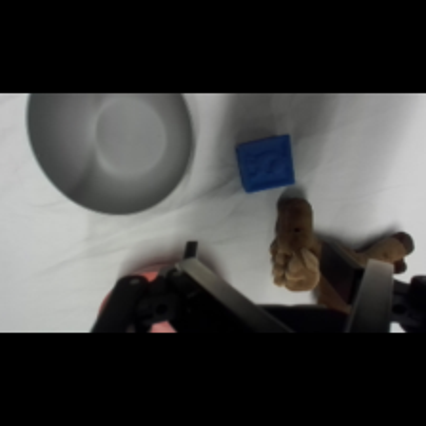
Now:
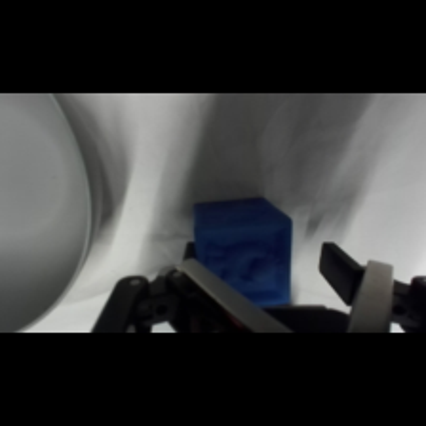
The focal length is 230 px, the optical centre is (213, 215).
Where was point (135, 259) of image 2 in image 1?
[204, 182]
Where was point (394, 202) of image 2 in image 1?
[363, 129]
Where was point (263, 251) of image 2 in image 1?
[276, 155]
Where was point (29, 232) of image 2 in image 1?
[147, 170]
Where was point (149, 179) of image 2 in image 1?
[209, 132]
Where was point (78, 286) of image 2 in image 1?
[173, 201]
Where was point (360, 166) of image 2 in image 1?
[335, 108]
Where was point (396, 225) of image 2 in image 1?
[367, 144]
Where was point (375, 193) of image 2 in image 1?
[348, 124]
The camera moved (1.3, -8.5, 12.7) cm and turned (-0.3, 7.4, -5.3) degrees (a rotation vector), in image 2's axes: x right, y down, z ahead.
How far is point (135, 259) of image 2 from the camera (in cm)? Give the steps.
Match in image 1: (204, 182)
Lens distortion: small
Without the rotation = (204, 182) rotated by (0.3, -7.4, 5.3) degrees = (177, 178)
Shift in y = 178 - 259 = -81 px
Pixels from centre = 178 - 215 = -37 px
Depth = (focal length * move down - pixels from centre * move ahead) / shift = (230 * (-8.5) - (-37) * 12.7) / (-81) = (-1955 - (-469.9)) / (-81) = -1485.1 / (-81) = 18.3 cm
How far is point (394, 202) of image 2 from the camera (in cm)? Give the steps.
Match in image 1: (363, 129)
Lens distortion: small
Without the rotation = (363, 129) rotated by (0.3, -7.4, 5.3) degrees = (331, 146)
Shift in x = 331 - 394 = -63 px
Pixels from centre = 331 - 213 = 118 px
Depth = (focal length * move right - pixels from centre * move ahead) / shift = (230 * 1.3 - 118 * 12.7) / (-63) = (299 - 1498.6) / (-63) = -1199.6 / (-63) = 19.0 cm
